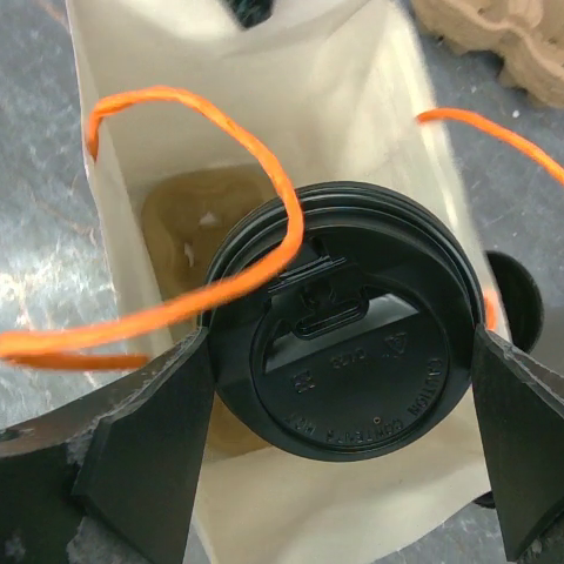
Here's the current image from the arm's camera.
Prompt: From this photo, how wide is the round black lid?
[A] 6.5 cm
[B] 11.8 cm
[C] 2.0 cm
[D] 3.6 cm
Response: A

